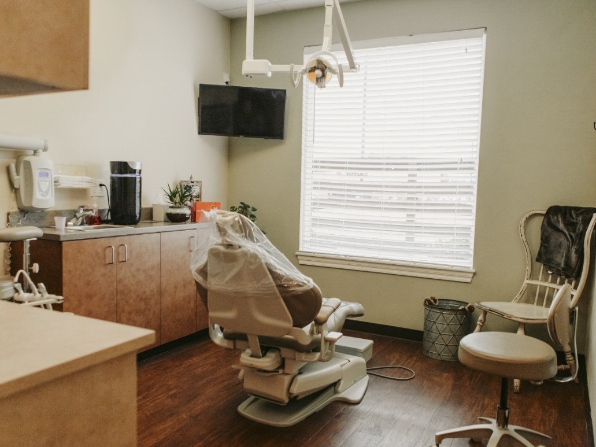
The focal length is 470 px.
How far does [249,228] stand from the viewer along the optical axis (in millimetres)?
2312

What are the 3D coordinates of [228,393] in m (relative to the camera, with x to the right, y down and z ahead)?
(-0.43, 1.05, 2.92)

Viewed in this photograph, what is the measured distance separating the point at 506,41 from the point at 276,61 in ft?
6.77

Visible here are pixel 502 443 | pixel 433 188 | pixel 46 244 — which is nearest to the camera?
pixel 502 443

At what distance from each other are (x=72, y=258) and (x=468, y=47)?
3.29m

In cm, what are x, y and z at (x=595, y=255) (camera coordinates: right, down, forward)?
(202, 22, 313)

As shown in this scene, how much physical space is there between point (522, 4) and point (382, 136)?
144cm

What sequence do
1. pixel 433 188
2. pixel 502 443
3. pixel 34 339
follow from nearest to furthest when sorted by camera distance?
pixel 34 339 < pixel 502 443 < pixel 433 188

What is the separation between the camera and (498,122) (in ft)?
11.9

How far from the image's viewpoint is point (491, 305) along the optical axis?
3.25 m

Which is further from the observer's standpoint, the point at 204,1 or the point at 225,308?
the point at 204,1

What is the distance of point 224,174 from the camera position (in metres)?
4.83

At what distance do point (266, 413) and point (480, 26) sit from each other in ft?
10.6

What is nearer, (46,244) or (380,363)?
(46,244)

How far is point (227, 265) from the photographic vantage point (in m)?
2.32

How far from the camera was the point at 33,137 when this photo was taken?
307 centimetres

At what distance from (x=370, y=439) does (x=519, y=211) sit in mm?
2159

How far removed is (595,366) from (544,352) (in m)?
0.62

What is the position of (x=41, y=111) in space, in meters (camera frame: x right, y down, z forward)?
(-1.68, -0.73, 3.12)

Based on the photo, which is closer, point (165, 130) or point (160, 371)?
point (160, 371)

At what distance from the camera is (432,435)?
8.12ft

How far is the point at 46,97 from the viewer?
124 inches

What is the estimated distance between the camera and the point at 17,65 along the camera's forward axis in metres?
0.73
